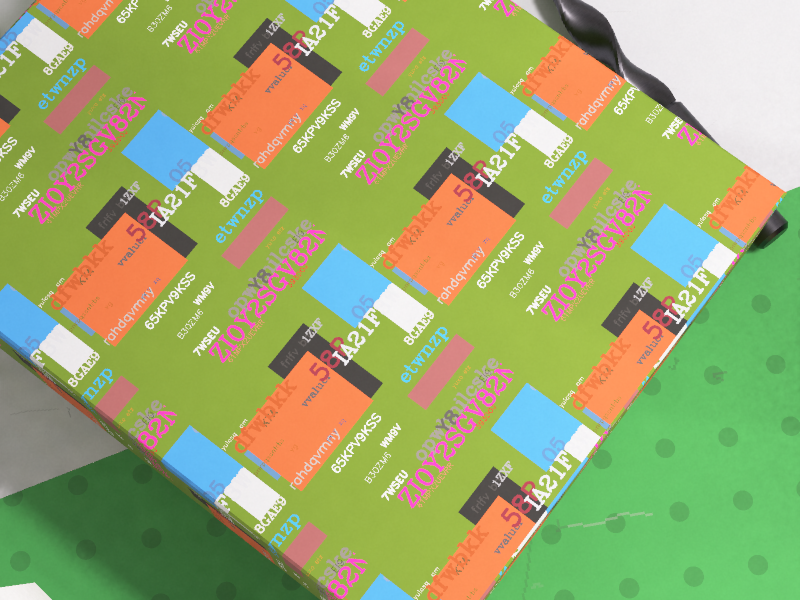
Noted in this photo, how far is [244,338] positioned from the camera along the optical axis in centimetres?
47.0

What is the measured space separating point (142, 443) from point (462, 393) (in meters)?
0.089

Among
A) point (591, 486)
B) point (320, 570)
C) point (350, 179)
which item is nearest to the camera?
point (320, 570)

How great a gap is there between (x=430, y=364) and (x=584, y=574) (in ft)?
0.295

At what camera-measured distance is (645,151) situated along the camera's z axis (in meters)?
0.486

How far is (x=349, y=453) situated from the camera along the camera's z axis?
0.462 meters

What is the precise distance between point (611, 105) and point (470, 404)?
9.8 cm

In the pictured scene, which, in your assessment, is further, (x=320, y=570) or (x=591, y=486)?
(x=591, y=486)

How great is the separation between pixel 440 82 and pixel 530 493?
123 millimetres

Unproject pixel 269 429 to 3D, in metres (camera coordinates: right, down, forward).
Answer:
(-0.036, 0.036, 0.464)

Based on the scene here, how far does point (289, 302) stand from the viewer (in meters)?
0.473

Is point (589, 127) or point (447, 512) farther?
point (589, 127)

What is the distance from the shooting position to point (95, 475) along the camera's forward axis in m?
0.516

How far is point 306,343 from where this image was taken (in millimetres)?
470

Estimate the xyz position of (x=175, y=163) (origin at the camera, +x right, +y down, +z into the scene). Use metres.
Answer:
(-0.065, -0.039, 0.484)

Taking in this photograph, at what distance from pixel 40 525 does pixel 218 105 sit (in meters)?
0.139

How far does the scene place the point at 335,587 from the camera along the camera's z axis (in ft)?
1.483

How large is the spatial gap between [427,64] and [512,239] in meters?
0.059

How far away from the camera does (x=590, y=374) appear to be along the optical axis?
46.8cm

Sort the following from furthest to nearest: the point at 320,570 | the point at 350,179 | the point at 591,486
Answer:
the point at 591,486
the point at 350,179
the point at 320,570

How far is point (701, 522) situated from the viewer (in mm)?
514

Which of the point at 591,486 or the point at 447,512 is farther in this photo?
the point at 591,486

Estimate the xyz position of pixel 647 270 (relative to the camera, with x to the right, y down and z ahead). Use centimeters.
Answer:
(7.0, -0.8, 47.7)
